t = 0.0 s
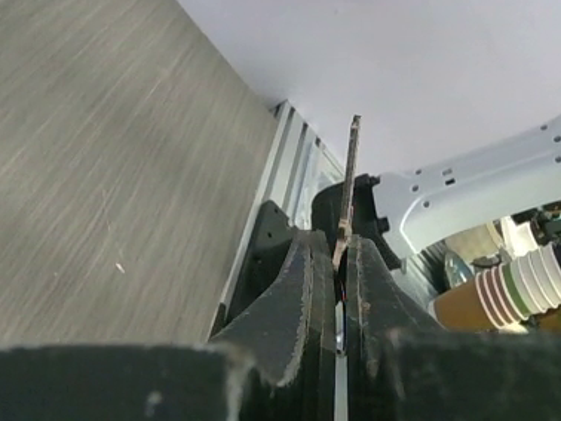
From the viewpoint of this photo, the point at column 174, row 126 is 0.580 m away.
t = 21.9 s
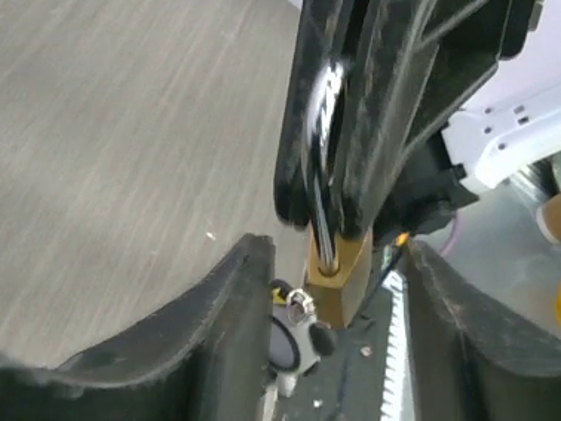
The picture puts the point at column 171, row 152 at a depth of 0.504 m.
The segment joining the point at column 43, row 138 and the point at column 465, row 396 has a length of 0.424 m.
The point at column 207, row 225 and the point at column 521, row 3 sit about 0.379 m from each other.
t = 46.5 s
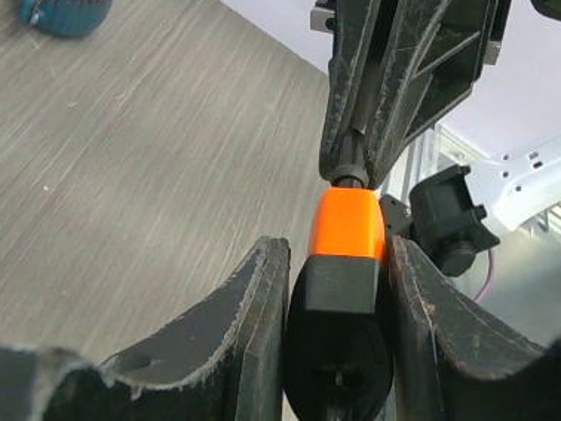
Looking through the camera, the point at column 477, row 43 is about 0.198 m away.
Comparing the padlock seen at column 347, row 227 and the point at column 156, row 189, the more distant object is the point at column 156, row 189.
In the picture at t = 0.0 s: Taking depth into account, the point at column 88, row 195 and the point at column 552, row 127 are 0.362 m apart.
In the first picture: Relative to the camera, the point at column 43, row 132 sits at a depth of 0.447 m.
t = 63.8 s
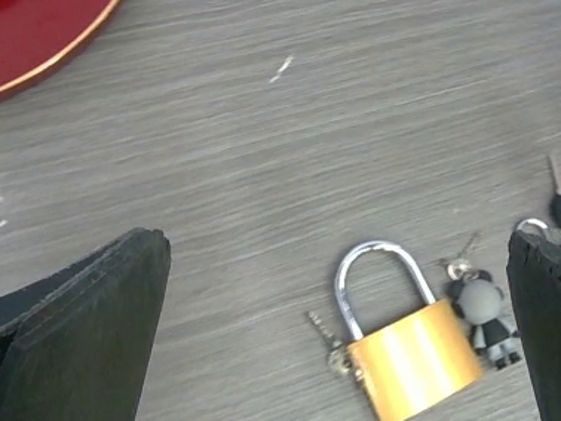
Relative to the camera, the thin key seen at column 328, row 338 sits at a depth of 0.343 m.
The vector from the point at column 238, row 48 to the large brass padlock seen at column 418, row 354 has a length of 0.222 m.
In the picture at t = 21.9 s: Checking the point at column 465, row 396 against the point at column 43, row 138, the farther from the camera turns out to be the point at column 43, row 138.
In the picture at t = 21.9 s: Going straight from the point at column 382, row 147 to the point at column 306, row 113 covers 0.015 m.
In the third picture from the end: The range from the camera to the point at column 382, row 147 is 0.102 m.
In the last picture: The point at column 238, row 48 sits 0.382 m from the camera.
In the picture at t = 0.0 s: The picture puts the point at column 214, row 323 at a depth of 0.508 m.
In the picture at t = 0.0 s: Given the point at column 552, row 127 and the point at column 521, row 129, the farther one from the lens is the point at column 521, row 129.
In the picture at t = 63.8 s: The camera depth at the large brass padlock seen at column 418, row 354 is 0.322 m.
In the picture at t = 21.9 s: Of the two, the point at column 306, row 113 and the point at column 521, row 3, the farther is the point at column 521, row 3.
